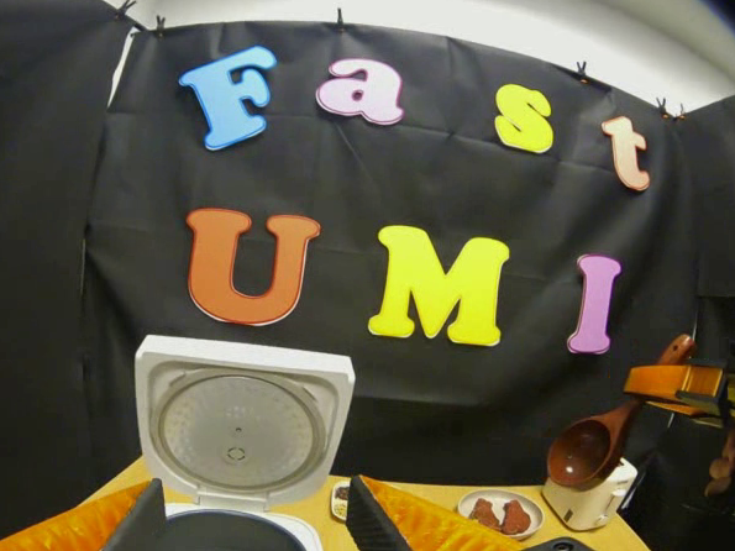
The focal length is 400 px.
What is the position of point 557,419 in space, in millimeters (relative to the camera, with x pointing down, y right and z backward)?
(397, 523, -888)

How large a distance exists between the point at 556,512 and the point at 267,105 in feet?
4.031

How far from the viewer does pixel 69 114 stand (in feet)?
2.150

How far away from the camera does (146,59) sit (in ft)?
2.725

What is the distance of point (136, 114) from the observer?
2.692ft

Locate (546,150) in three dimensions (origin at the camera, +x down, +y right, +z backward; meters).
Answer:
(-0.385, 0.504, -0.948)

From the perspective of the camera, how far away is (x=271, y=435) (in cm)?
37.7

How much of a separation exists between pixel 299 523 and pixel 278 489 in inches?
2.21

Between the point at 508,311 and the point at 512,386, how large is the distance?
20.7cm

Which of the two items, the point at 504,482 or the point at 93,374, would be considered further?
the point at 504,482

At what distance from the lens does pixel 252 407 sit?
1.199ft

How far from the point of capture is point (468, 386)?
0.909 metres

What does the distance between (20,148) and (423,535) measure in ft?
3.063

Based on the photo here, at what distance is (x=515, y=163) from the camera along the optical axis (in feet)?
3.064

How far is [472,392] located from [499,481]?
1.034 feet

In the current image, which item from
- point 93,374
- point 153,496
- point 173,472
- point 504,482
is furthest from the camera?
point 504,482

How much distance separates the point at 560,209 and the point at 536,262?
6.97 inches

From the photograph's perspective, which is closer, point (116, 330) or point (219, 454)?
point (219, 454)

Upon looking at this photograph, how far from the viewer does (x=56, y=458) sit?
24.24 inches

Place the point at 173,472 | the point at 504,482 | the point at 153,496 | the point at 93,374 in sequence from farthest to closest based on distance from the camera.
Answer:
the point at 504,482 > the point at 93,374 > the point at 173,472 > the point at 153,496

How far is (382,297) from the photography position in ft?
2.976

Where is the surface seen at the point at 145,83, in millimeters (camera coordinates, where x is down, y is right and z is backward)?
(-619, -552, -828)

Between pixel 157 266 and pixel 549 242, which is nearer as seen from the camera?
pixel 157 266
